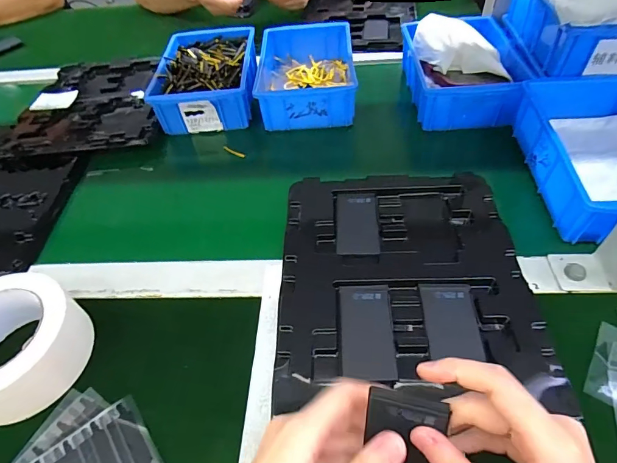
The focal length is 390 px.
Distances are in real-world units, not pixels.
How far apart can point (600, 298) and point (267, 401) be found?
300 millimetres

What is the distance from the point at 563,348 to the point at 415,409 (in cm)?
17.2

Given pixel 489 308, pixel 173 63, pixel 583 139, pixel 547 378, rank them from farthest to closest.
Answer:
pixel 173 63
pixel 583 139
pixel 489 308
pixel 547 378

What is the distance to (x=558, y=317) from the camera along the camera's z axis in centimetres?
33.1

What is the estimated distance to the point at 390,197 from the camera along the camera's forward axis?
44.3 cm

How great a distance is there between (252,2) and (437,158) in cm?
59.6

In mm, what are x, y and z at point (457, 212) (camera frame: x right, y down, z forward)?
(158, -20, 415)

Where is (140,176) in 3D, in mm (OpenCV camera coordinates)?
(-251, -82, 584)

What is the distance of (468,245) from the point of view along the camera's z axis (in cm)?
38.4

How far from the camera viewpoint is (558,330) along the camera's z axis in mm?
323

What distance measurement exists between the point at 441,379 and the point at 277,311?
0.187m

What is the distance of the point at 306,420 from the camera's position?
0.730 ft

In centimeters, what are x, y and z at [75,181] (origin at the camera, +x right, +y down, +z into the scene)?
(-30.9, -6.6, 52.0)

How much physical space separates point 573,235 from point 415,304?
0.172 meters

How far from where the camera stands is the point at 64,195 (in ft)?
1.660

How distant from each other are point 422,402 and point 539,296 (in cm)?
19.5

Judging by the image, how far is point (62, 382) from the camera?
33.2cm

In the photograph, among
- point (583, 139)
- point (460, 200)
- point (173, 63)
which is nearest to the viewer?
point (460, 200)

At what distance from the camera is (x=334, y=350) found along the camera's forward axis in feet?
1.084

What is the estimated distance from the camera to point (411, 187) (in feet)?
1.491

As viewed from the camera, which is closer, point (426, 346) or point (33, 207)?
point (426, 346)

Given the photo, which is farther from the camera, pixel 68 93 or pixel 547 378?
pixel 68 93

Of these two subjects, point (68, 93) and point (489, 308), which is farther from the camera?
point (68, 93)
